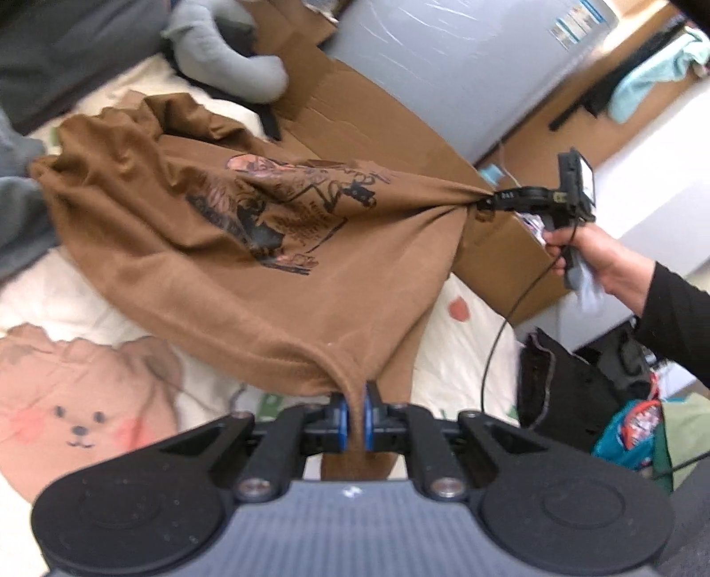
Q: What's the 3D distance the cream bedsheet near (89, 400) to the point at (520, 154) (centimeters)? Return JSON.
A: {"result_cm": 106.7}
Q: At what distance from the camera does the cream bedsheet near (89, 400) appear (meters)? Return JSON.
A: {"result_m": 0.218}
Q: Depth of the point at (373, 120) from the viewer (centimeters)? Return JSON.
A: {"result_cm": 62.5}
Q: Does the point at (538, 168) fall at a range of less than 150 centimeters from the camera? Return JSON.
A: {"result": true}
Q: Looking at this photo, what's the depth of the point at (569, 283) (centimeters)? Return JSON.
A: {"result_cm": 37.2}
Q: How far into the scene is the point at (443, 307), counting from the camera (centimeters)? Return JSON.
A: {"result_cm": 63.2}
